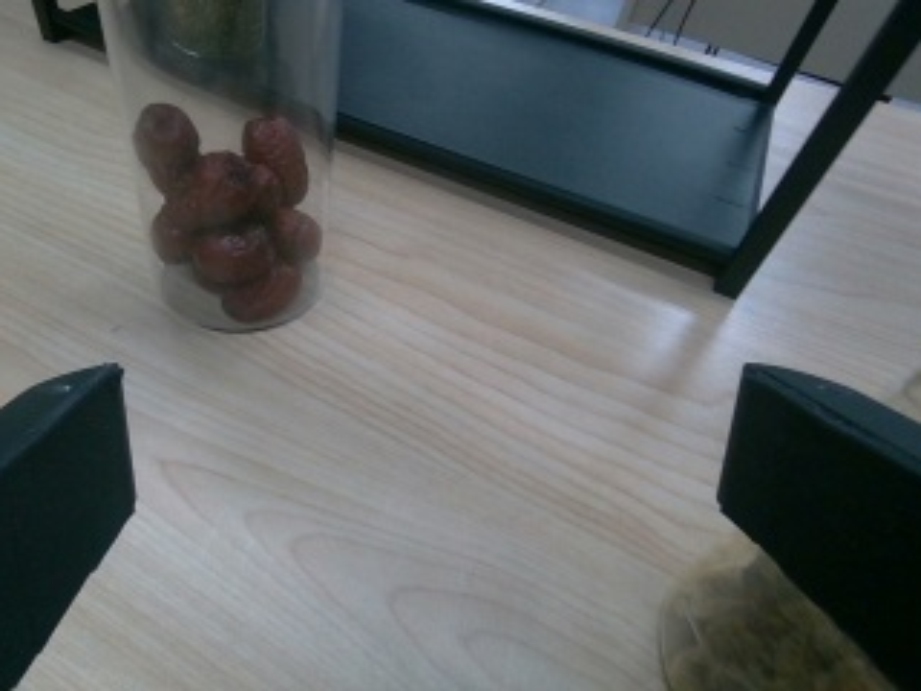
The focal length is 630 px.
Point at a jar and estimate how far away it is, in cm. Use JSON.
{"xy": [223, 64], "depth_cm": 16.2}
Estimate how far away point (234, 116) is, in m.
0.171
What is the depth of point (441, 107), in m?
0.335
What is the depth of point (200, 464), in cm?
18.5
